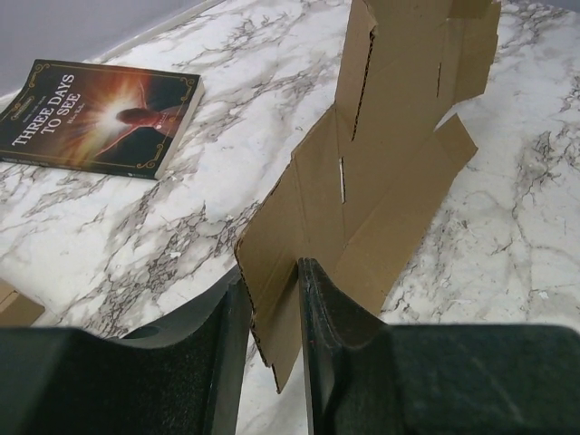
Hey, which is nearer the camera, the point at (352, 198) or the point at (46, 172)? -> The point at (352, 198).
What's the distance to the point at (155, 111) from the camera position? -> Approx. 382 mm.
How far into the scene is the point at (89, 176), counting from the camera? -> Approx. 346 mm.
